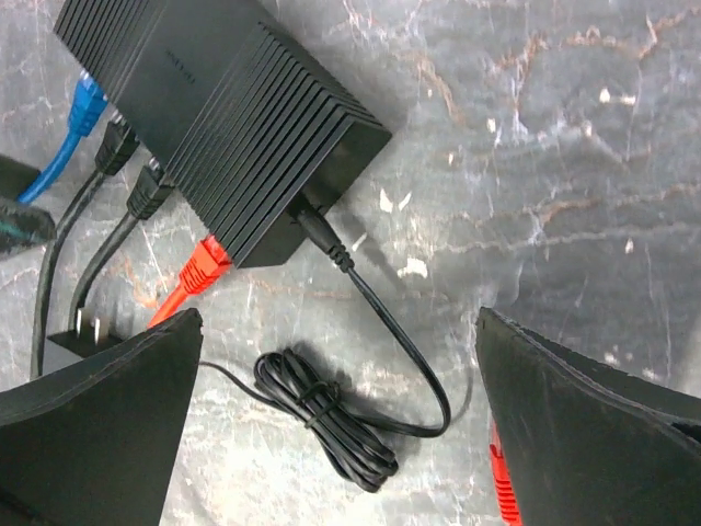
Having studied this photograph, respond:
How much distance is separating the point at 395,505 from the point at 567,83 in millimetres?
153

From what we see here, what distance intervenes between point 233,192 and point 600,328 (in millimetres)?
123

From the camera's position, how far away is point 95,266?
23.4cm

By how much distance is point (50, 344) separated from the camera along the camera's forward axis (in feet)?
0.725

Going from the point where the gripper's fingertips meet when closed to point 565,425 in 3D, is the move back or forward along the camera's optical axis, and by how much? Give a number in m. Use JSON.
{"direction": "back", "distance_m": 0.058}

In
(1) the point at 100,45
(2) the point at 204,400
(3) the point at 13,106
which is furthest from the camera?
(3) the point at 13,106

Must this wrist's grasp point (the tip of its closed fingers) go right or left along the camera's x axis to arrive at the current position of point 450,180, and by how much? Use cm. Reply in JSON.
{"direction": "right", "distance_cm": 3.7}

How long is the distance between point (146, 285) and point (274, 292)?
0.246 feet

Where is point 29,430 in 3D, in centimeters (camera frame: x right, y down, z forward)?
(-4.7, 2.4, 6.7)

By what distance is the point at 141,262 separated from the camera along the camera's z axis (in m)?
0.224

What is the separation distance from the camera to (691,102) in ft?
0.409

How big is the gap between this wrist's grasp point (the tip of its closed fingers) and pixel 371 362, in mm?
33

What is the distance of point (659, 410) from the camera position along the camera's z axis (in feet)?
0.236

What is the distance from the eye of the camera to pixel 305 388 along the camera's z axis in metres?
0.177

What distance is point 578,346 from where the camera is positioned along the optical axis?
0.142 m

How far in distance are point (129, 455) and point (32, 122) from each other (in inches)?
9.23

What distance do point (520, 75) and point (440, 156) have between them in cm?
3.3

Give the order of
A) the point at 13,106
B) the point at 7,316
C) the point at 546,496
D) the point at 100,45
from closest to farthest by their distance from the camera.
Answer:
the point at 546,496 → the point at 100,45 → the point at 13,106 → the point at 7,316

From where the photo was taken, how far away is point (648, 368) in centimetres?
13.4

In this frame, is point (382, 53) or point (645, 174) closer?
point (645, 174)

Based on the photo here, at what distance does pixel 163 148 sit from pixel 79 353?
0.108 m

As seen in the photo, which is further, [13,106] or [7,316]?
[7,316]

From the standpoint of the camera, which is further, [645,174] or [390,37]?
[390,37]

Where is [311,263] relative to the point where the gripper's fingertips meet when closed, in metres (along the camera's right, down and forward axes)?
(-0.011, -0.017, 0.032)

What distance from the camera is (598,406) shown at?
7.9cm

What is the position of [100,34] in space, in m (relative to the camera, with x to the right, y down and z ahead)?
(-0.101, -0.092, 0.187)

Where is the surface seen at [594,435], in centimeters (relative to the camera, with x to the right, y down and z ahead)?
(4.2, 2.9, 8.1)
